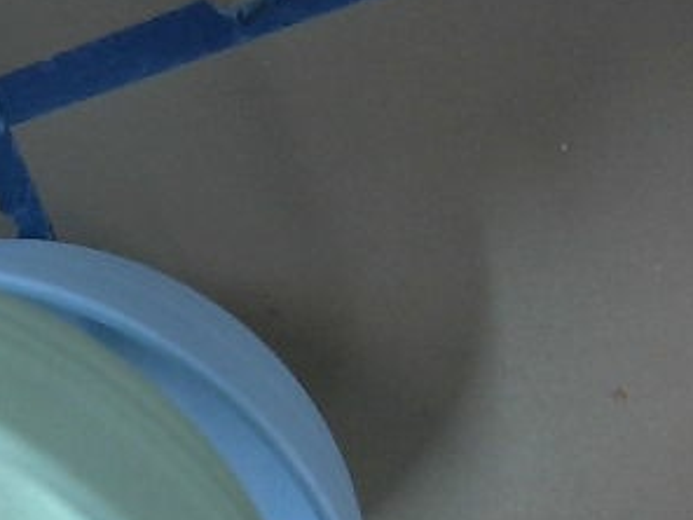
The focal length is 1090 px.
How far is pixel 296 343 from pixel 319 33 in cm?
6.4

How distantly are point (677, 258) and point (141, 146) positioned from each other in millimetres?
103

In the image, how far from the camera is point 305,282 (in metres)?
0.220

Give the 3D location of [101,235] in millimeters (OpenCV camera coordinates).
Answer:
(-51, -5, 223)

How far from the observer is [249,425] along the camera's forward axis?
17.6 centimetres

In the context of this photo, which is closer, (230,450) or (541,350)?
(230,450)

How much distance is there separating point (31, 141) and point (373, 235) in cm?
7.1

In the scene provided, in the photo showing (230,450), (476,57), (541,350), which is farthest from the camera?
(541,350)

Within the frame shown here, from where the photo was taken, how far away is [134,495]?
12.2cm

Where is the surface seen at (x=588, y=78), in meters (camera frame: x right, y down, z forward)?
(0.041, -0.031, 0.196)

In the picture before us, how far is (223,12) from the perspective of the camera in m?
0.201

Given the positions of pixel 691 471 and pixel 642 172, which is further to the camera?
pixel 691 471

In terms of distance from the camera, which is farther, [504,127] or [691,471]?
[691,471]

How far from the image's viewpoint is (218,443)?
0.573 ft

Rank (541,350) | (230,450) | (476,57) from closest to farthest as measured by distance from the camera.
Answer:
(230,450) → (476,57) → (541,350)

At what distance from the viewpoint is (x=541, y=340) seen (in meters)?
0.217

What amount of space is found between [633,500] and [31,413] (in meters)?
0.146

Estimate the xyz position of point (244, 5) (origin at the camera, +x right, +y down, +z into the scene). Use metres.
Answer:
(-0.019, -0.046, 0.200)

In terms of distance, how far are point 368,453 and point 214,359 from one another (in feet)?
0.212

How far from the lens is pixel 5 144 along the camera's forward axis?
0.217 meters

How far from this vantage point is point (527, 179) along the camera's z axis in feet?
0.671

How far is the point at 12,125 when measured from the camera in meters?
0.216

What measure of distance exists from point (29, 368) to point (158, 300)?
66mm
